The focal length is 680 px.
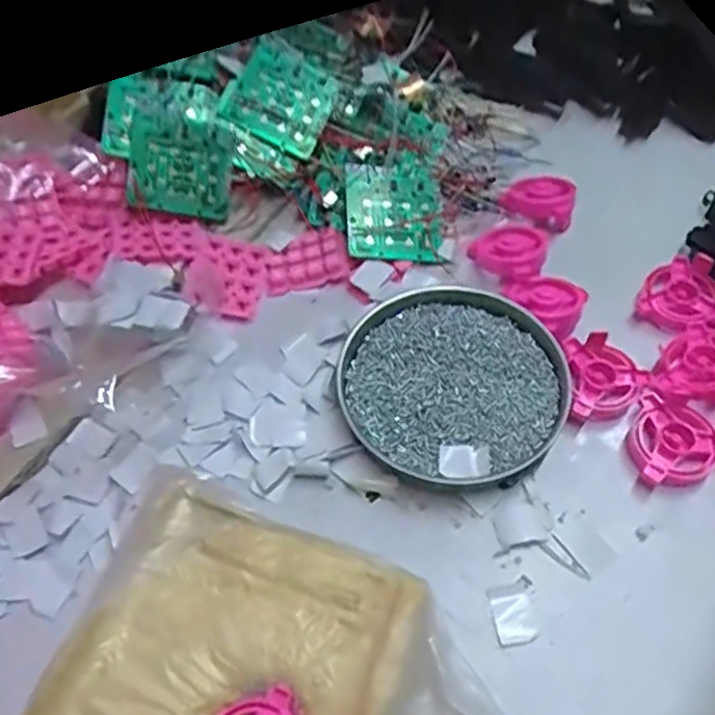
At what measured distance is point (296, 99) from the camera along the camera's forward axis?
1.676 feet

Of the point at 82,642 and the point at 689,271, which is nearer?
the point at 82,642

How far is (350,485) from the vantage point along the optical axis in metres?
0.399

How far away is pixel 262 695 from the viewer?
0.320 metres

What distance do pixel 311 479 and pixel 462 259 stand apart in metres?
0.194

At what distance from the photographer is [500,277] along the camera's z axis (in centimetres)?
46.8

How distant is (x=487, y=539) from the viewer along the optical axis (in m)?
0.375

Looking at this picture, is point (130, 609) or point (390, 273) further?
point (390, 273)

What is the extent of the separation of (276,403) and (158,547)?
0.113 meters

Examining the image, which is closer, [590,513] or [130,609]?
[130,609]

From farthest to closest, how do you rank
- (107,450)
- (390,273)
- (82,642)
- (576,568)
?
(390,273), (107,450), (576,568), (82,642)

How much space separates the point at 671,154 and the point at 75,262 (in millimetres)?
469

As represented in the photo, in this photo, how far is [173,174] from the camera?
1.599 feet

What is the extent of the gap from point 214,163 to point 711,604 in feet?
1.396

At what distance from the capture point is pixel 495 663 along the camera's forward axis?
342 millimetres

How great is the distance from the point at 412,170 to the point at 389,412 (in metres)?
0.193

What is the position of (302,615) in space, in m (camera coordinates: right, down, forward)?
(-0.027, 0.128, 0.337)

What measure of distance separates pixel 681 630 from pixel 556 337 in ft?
0.581

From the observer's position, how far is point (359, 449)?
15.84 inches

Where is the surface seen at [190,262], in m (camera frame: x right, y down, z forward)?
(-0.119, -0.068, 0.483)

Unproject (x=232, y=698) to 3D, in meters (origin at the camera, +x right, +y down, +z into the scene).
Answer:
(-0.059, 0.161, 0.320)

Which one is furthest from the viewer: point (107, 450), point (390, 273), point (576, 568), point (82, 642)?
point (390, 273)

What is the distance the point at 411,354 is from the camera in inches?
17.21
